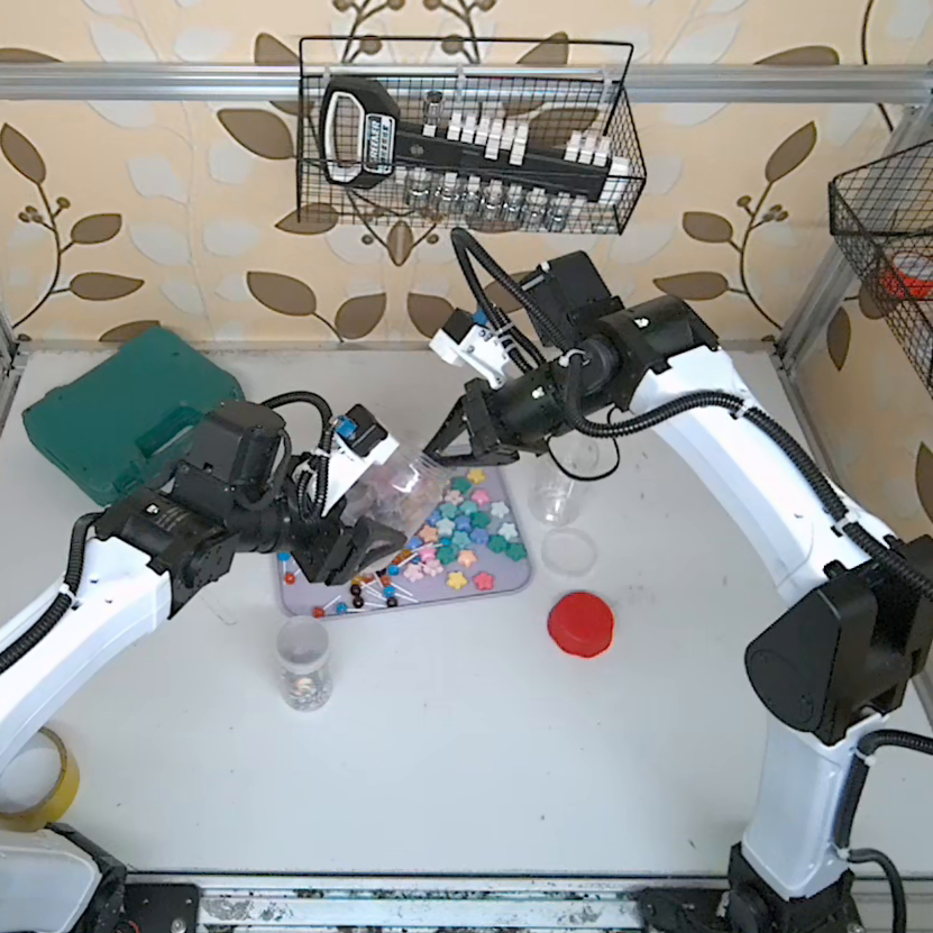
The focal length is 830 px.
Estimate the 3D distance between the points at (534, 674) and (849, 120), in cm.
75.1
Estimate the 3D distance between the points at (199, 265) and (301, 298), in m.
0.152
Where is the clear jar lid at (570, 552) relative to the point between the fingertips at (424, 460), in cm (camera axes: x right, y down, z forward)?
20.0, 12.1, 22.2
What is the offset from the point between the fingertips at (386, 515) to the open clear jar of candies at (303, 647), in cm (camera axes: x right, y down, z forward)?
-8.2, 14.2, 6.9
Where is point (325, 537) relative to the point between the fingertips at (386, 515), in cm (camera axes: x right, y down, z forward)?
-5.6, 0.9, -8.8
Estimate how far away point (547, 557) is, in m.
1.004
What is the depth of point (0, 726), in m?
0.447
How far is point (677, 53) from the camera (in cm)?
91.9
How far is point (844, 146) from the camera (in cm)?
100.7
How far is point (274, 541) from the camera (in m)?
0.670
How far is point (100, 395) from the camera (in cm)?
112.8
